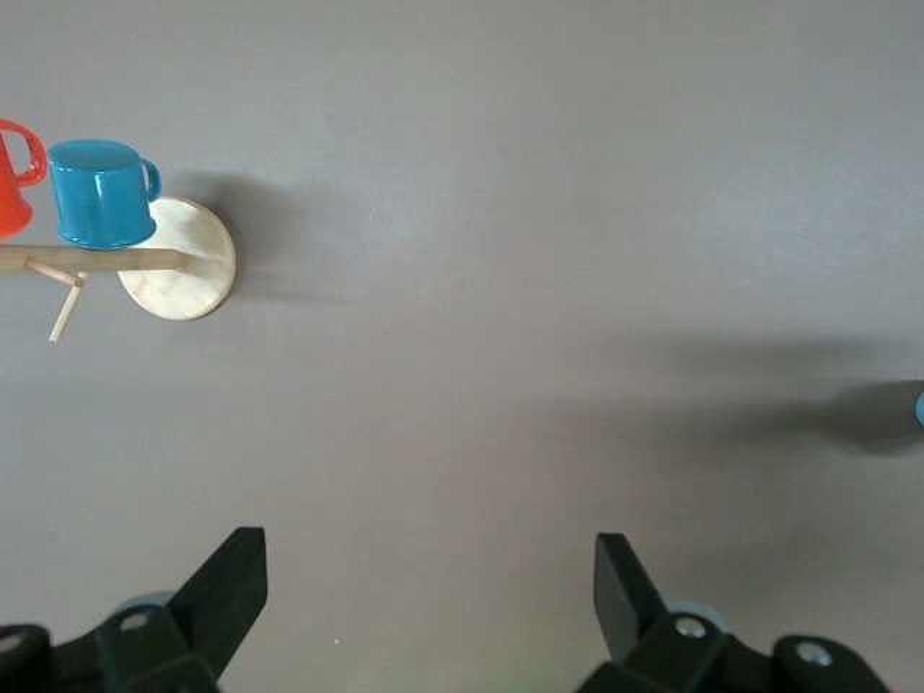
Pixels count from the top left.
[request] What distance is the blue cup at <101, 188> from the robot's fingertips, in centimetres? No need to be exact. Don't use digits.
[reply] forty-four centimetres
